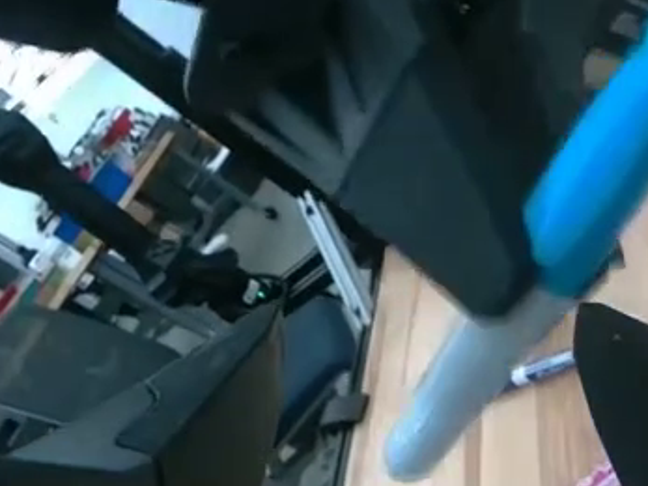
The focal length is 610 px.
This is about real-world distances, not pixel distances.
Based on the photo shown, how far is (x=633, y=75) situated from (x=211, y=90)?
0.08 m

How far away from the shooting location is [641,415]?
3.18 inches

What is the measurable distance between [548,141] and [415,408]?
0.05m

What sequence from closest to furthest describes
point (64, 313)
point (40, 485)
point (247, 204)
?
1. point (40, 485)
2. point (64, 313)
3. point (247, 204)

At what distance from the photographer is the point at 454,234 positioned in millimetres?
83

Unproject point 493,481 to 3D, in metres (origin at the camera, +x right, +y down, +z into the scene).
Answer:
(0.100, 0.140, 0.352)

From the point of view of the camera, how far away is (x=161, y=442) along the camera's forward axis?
63 millimetres

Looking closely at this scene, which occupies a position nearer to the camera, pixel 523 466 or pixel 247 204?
pixel 523 466

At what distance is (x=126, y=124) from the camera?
13.914 ft

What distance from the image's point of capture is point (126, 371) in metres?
1.51

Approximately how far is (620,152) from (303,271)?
0.72 meters

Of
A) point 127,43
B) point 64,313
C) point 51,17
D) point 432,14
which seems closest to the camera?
point 432,14

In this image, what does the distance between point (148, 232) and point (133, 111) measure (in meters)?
3.90

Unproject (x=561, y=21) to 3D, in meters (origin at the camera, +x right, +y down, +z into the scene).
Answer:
(0.047, -0.044, 0.115)

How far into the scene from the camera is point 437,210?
8.5 cm

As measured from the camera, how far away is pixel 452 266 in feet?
0.27

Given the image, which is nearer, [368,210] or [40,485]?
[40,485]

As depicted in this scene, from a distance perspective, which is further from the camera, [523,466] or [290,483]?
[290,483]

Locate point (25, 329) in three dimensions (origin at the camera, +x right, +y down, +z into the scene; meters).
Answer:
(-0.705, 0.204, 1.496)

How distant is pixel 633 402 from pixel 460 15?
8.6 cm

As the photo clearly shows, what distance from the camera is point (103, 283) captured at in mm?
3386

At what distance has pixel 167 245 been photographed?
79.5 centimetres

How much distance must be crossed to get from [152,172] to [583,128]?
4.47 m
